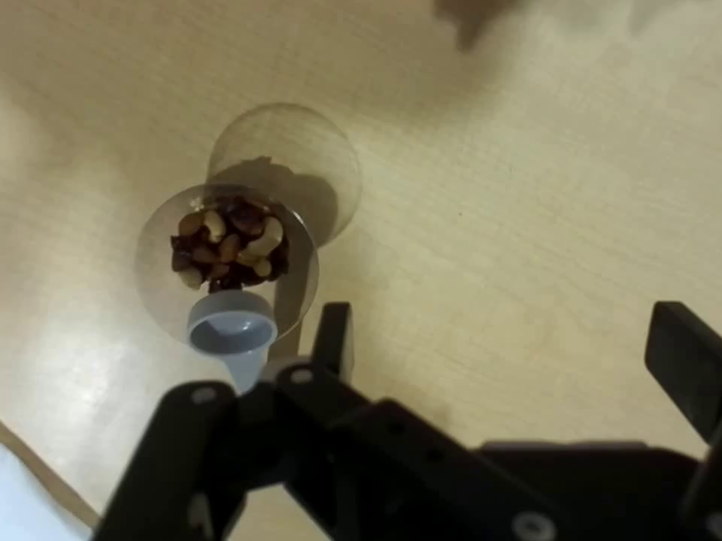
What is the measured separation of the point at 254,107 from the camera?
330mm

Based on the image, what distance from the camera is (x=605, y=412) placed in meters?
0.421

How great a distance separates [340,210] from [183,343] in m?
0.131

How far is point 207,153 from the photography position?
1.094 ft

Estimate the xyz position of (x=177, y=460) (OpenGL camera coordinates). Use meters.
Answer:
(-0.030, -0.031, -0.092)

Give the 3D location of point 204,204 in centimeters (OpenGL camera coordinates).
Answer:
(-9.4, 4.0, -34.0)

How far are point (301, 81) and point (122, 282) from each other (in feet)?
0.531

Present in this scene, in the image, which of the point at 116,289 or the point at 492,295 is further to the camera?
the point at 492,295

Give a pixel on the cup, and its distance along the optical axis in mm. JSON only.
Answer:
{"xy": [154, 258], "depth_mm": 345}

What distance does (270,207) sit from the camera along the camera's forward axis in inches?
12.73

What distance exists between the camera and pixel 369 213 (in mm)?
356

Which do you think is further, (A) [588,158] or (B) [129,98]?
(A) [588,158]

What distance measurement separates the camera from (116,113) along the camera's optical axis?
12.65 inches

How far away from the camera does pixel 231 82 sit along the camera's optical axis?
32.5 centimetres

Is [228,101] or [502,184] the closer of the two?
[228,101]

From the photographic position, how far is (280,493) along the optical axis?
39.8 cm

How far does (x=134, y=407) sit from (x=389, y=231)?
0.200 metres

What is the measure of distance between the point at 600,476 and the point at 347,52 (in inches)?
11.63
